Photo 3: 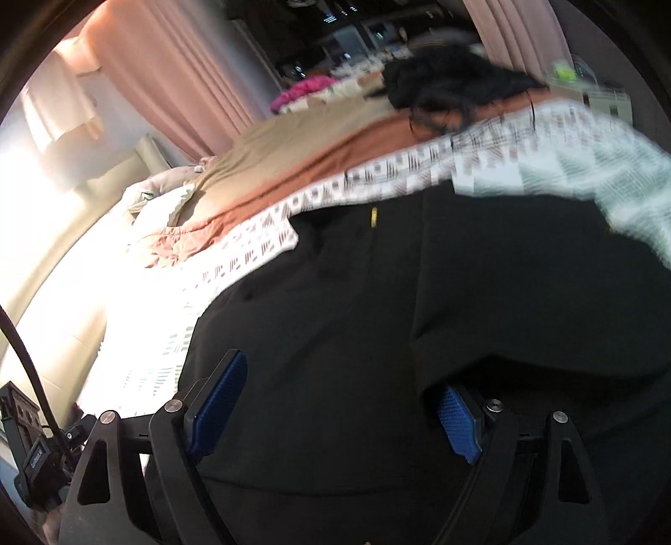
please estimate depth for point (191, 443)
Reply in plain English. About 0.058 m from the camera.
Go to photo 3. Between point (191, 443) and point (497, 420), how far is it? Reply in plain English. 0.092 m or so.
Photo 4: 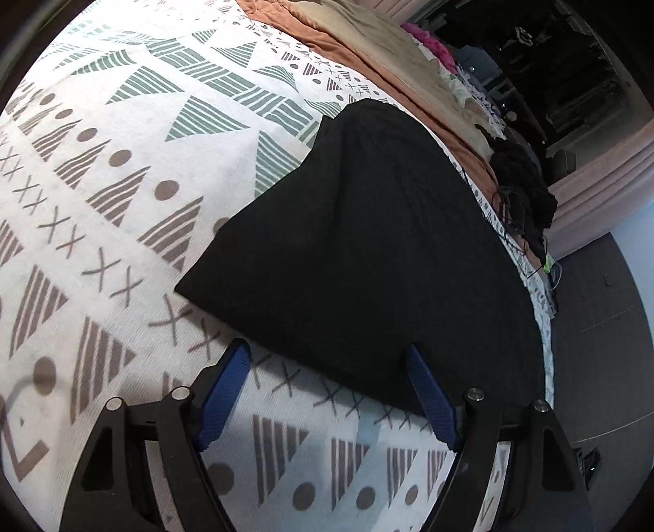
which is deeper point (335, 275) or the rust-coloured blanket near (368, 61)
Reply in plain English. The rust-coloured blanket near (368, 61) is the more distant one.
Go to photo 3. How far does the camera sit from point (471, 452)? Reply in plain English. It's about 0.059 m away.
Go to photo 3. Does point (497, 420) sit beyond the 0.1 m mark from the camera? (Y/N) N
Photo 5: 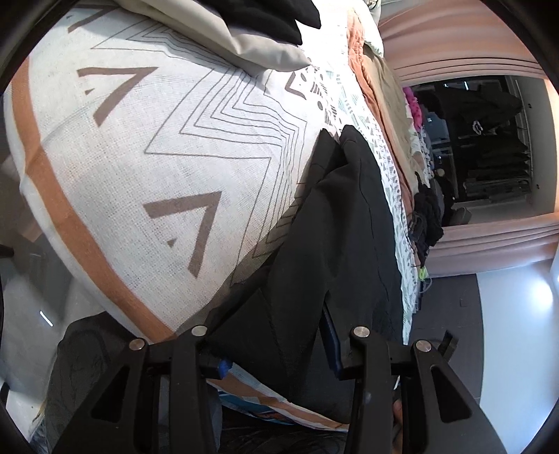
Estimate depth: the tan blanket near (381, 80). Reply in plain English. Maybe 0.850 m.
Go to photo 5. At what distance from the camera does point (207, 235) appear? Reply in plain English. Looks like 0.103 m.
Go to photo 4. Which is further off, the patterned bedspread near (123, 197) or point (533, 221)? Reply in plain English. Point (533, 221) lies farther out.
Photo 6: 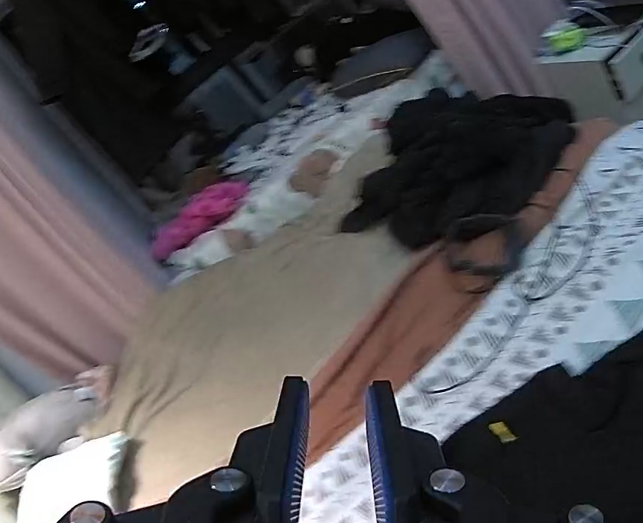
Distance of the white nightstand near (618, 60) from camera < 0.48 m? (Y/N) N
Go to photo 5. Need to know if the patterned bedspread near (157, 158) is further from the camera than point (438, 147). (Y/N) N
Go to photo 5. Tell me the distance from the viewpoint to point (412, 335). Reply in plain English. It's about 1.503 m away.
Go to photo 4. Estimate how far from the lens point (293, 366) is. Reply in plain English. It's roughly 0.124 m from the lens.
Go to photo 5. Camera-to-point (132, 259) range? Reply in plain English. 0.073 m or so.
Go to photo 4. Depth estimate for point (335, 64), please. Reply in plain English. Looks like 0.360 m.
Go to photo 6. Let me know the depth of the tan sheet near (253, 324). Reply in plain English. The tan sheet near (253, 324) sits about 1.128 m away.
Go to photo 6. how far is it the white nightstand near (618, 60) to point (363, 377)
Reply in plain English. 1.171 m or so.
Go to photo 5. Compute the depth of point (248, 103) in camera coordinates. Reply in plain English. Approximately 0.130 m.
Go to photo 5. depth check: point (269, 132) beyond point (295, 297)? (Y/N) Y
